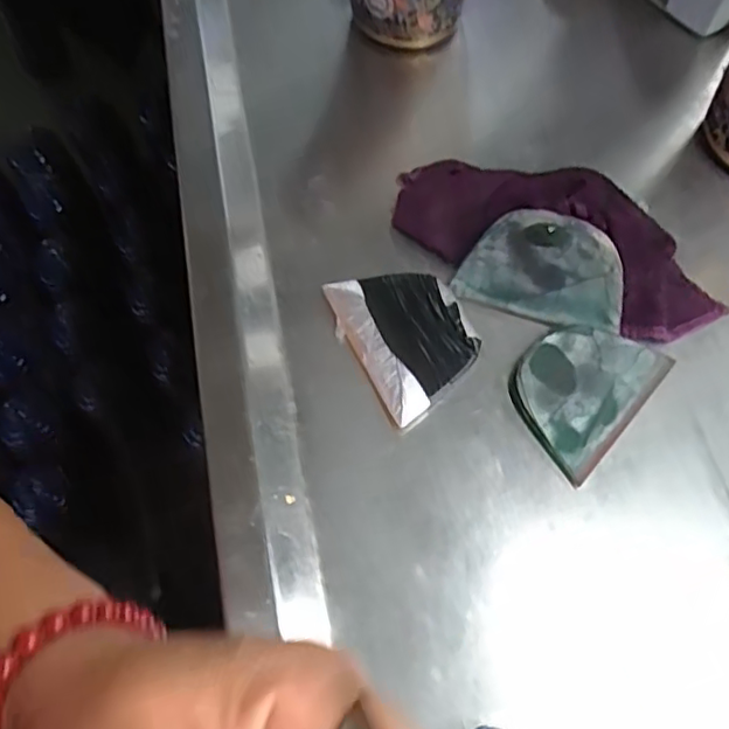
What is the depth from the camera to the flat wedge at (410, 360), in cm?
35.5
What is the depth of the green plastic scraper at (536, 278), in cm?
35.9
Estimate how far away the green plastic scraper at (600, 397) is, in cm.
34.3
